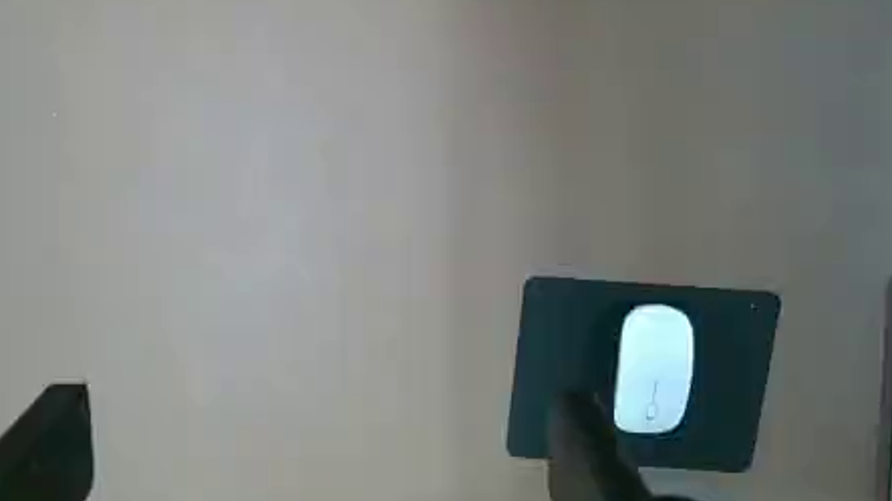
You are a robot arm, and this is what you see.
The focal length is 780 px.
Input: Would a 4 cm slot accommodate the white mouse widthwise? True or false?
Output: false
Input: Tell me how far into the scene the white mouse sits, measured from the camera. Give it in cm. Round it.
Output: approx. 62 cm
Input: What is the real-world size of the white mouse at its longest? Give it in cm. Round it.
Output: approx. 11 cm
